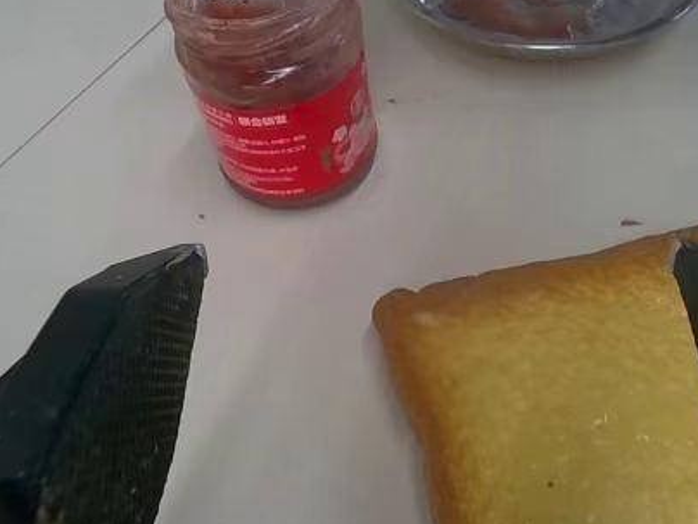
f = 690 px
### Guess how far the bread at pixel x=591, y=428 is from the lens. [cm] Round it.
Approximately 16 centimeters.

### What's the distance between the jar at pixel x=273, y=61 and the bread at pixel x=591, y=428? [cm] Round it.
Roughly 13 centimeters.

### Tell me which of point x=285, y=26 and point x=641, y=127 sits nearer to the lens.
Going with point x=285, y=26.

### what depth is point x=393, y=272 at
[cm] Round it.
It's roughly 22 centimeters from the lens.

